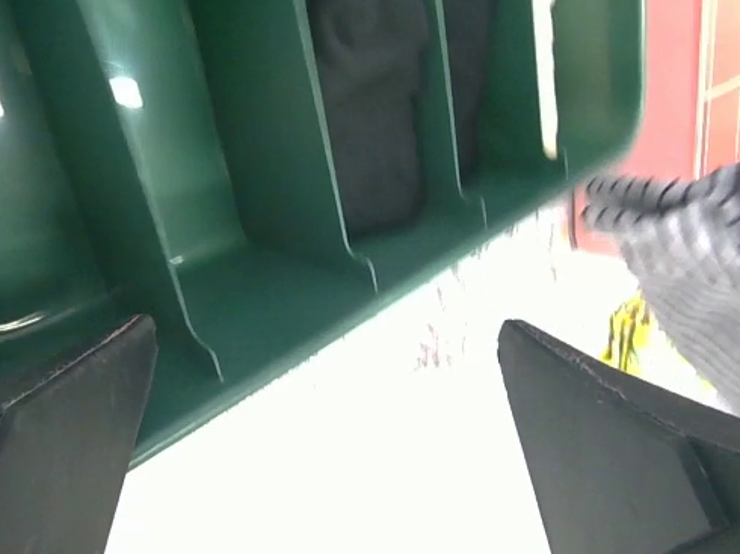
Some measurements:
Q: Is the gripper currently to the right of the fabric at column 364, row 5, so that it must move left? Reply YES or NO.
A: NO
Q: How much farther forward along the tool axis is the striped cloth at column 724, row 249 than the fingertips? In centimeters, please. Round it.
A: Approx. 2 centimeters
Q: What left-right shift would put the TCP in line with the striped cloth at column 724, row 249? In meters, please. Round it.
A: Right: 0.11 meters
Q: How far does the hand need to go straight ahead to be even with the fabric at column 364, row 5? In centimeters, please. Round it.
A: Approx. 10 centimeters
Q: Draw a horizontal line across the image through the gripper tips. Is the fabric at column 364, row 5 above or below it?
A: Above
